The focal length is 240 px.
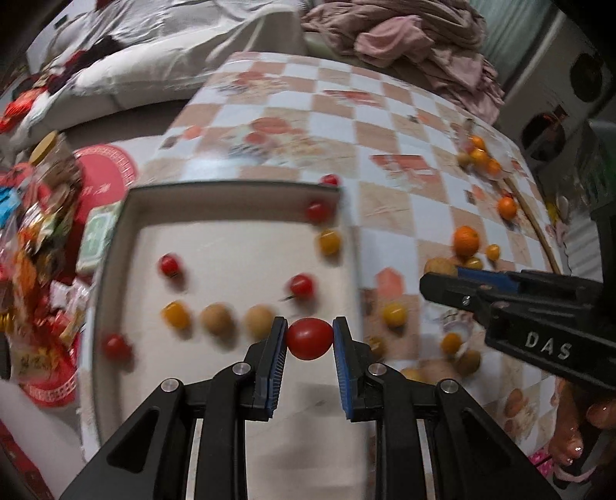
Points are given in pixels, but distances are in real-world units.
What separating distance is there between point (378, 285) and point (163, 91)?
4.030ft

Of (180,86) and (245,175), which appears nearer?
(245,175)

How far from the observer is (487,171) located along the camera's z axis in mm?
301

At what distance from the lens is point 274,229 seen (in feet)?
0.699

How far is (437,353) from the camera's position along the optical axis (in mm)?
197

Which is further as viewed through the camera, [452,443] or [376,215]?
[376,215]

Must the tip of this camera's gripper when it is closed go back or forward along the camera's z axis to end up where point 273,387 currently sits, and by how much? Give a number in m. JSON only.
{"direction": "back", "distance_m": 0.055}

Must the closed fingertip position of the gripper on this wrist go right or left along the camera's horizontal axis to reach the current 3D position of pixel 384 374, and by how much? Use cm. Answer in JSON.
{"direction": "right", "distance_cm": 2.7}

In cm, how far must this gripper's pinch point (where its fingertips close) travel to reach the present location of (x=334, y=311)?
6.6

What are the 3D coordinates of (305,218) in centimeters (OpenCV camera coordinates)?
(-0.4, -4.2, 22.3)

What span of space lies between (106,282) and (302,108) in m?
0.327

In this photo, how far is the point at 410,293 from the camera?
214 millimetres

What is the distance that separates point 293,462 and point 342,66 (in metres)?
0.628

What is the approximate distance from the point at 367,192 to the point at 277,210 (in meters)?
0.103

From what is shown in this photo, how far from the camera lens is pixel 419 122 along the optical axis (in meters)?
0.338

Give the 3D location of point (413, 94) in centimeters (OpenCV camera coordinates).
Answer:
(22.0, -36.0, 37.8)

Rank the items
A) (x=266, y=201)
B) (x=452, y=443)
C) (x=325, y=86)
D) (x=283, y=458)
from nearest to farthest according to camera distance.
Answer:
(x=452, y=443), (x=283, y=458), (x=266, y=201), (x=325, y=86)

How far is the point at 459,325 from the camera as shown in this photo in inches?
8.27

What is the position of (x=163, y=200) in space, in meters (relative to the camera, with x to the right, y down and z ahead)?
(-0.141, -0.060, 0.190)

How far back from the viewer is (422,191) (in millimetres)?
268

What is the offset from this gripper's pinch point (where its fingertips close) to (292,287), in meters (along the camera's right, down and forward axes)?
(-0.014, -0.016, 0.046)

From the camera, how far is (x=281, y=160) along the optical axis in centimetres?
24.9

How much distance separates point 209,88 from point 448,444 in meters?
0.477

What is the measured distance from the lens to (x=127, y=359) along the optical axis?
0.145 m

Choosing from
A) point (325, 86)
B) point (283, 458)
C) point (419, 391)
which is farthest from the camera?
point (325, 86)

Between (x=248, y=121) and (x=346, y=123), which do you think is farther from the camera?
(x=346, y=123)

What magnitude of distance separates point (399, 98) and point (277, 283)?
432 mm
